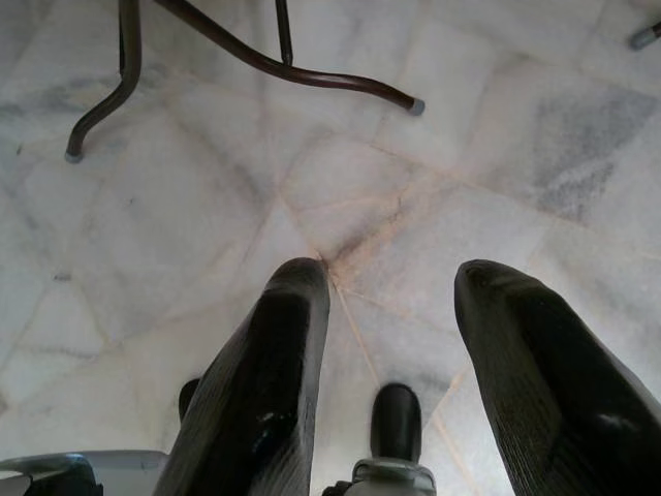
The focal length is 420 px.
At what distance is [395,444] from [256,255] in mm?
357

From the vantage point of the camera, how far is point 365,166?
27.91 inches

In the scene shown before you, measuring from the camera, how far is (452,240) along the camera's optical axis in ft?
2.174

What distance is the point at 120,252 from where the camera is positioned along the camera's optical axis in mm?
736

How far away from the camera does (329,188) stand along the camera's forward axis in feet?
2.326

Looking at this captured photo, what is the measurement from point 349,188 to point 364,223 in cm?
6.6

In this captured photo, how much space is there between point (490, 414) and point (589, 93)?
77.6 cm

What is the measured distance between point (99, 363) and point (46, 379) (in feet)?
0.319

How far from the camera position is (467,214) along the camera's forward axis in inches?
26.31

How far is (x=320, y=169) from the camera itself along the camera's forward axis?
719mm

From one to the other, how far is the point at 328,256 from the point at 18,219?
1.971ft

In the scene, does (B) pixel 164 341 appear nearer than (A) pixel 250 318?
No

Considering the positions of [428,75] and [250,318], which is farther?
[428,75]

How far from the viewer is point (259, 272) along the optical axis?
0.695 meters

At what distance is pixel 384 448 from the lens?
0.573 meters

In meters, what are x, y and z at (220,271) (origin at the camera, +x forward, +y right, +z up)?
(0.704, -0.183, -0.050)

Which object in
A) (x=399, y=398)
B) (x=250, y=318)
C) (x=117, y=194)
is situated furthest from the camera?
(x=117, y=194)

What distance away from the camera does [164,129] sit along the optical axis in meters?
0.795

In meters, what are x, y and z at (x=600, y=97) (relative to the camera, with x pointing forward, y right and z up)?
(0.684, 0.447, 0.237)

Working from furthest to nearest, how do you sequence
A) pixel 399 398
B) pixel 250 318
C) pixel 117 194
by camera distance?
pixel 117 194 → pixel 399 398 → pixel 250 318

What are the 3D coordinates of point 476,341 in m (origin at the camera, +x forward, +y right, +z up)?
(0.090, 0.032, -0.021)

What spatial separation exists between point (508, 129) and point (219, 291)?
55.0cm
